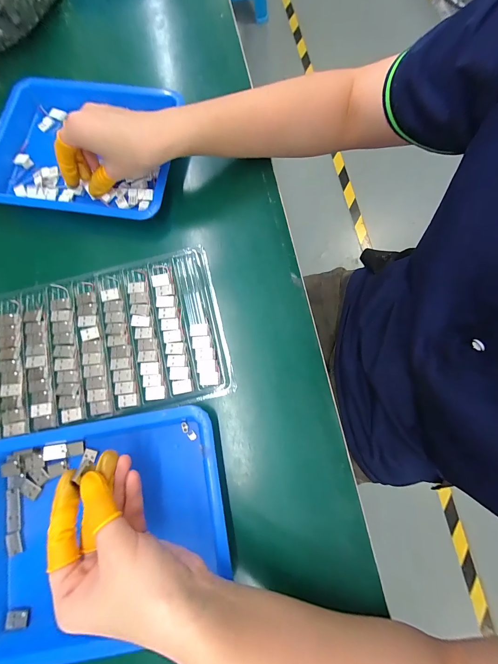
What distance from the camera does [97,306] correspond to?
0.292 metres

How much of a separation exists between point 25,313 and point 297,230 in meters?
0.991

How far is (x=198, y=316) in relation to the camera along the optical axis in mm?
287

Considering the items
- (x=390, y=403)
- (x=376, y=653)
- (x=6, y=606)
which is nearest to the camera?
(x=376, y=653)

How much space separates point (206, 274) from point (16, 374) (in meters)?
0.218

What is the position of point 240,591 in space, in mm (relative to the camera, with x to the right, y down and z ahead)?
(-6, 183, 205)

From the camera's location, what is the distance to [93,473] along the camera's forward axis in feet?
0.690

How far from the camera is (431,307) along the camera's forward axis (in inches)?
10.75

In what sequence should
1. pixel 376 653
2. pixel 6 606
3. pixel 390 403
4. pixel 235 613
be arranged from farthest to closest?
pixel 390 403, pixel 6 606, pixel 376 653, pixel 235 613

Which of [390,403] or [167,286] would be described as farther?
[390,403]

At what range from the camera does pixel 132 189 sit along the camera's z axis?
1.016 ft

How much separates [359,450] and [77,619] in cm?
35.2

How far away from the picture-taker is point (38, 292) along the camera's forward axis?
0.298 m

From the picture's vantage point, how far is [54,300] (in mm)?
294

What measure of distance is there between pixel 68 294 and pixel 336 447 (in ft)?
1.051

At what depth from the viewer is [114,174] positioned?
0.278 metres

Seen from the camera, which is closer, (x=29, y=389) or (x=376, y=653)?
(x=376, y=653)

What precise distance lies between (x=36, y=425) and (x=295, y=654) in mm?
279

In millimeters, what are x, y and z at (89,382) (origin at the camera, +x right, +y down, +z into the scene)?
(-161, 48, 279)

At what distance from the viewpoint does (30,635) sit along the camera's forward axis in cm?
23.8

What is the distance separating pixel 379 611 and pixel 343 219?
1117 mm

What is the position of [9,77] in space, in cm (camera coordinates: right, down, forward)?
(-35.6, -38.2, 38.9)
